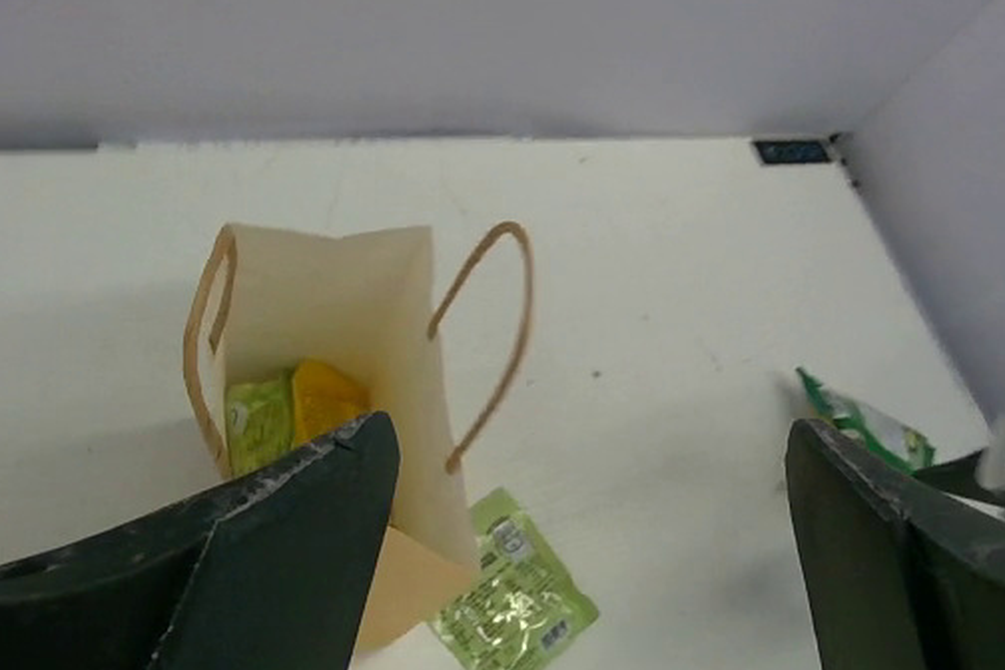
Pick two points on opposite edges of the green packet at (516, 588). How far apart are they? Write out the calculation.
True size ≈ 8.4 cm
Opposite edges: (445, 641), (557, 558)
Apparent size = sqrt((557 - 445)^2 + (641 - 558)^2) = 139 px
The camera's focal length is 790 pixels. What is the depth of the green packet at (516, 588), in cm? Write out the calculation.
Depth = focal length * true size / apparent size = 790 * 8.4 / 139 = 47.7 cm
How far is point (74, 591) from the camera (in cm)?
6.8
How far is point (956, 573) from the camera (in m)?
0.076
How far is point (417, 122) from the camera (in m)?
0.610
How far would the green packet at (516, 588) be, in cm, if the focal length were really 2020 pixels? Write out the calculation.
Depth = focal length * true size / apparent size = 2020 * 8.4 / 139 = 122.1 cm
